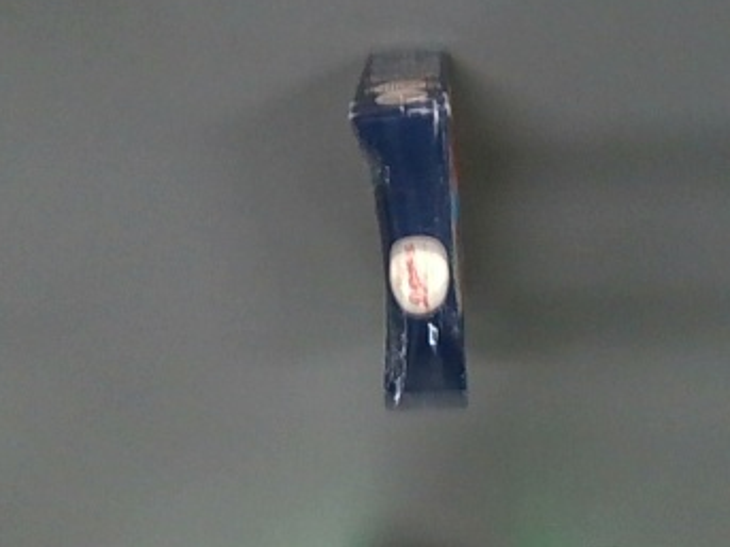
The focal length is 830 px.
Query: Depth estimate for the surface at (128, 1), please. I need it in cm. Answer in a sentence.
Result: The surface at (128, 1) sits 45.0cm from the camera.
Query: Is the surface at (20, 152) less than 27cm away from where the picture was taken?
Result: No
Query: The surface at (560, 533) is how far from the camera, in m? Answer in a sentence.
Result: The z-distance from the camera to the surface at (560, 533) is 0.602m.
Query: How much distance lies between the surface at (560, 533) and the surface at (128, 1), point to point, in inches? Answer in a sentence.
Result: In the real scene, the surface at (560, 533) and the surface at (128, 1) are separated by 18.1in, point to point.
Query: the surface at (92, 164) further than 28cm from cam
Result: Yes
